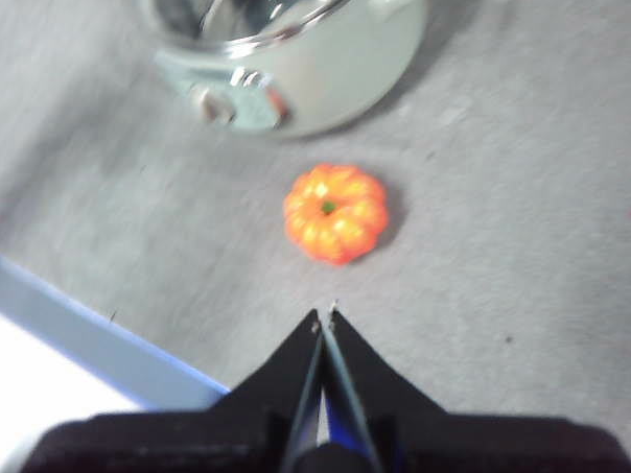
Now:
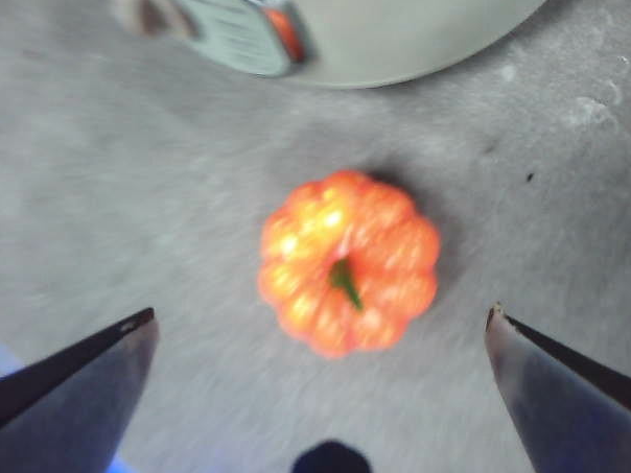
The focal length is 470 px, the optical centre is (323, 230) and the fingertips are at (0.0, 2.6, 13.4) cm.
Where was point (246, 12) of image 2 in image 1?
[255, 91]
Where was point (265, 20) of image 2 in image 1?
[264, 94]
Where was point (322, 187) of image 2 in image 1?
[310, 172]
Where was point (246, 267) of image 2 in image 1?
[281, 246]
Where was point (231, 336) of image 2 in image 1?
[279, 287]
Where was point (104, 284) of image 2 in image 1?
[200, 278]
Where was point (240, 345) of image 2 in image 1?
[286, 290]
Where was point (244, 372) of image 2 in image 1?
[291, 304]
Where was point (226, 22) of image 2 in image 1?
[246, 101]
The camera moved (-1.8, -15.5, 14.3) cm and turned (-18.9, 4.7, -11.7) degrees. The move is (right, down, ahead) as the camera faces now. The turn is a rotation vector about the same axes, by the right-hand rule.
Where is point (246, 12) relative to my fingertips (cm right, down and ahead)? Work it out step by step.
Match in image 1: (255, 91)
Lens distortion: small
Without the rotation = (255, 91) rotated by (18.9, -4.7, 11.7) degrees = (252, -125)
Disparity in y = -125 − 12 = -137 px
Pixels from centre = -125 − 230 = -355 px
Depth = (focal length × move down − pixels from centre × move ahead) ÷ disparity = (470 × (-15.5) − (-355) × 14.3) ÷ (-137) = (-7285 − (-5076.5)) ÷ (-137) = -2208.5 ÷ (-137) = 16.1 cm
Right of the camera = (x − centre x) × depth ÷ focal length = (246 − 323) × 16.1 ÷ 470 = -2.6 cm
Down from the camera = (y − centre y) × depth ÷ focal length = (12 − 230) × 16.1 ÷ 470 = -7.5 cm
From the fingertips = (right, down, depth) − fingertips = (-2.6, -7.5, 16.1) − (0.0, 2.6, 13.4) = (-2.6, -10.1, 2.7) cm
Would closing now pinch that exact spot? no
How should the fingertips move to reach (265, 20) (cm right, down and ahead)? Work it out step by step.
Match in image 1: (264, 94)
Lens distortion: small
Without the rotation = (264, 94) rotated by (18.9, -4.7, 11.7) degrees = (263, -118)
Disparity in y = -118 − 20 = -138 px
Pixels from centre = -118 − 230 = -348 px
Depth = (focal length × move down − pixels from centre × move ahead) ÷ disparity = (470 × (-15.5) − (-348) × 14.3) ÷ (-138) = (-7285 − (-4976.4)) ÷ (-138) = -2308.6 ÷ (-138) = 16.7 cm
Right of the camera = (x − centre x) × depth ÷ focal length = (265 − 323) × 16.7 ÷ 470 = -2.1 cm
Down from the camera = (y − centre y) × depth ÷ focal length = (20 − 230) × 16.7 ÷ 470 = -7.5 cm
From the fingertips = (right, down, depth) − fingertips = (-2.1, -7.5, 16.7) − (0.0, 2.6, 13.4) = (-2.1, -10.1, 3.3) cm
Would closing now pinch that exact spot? no
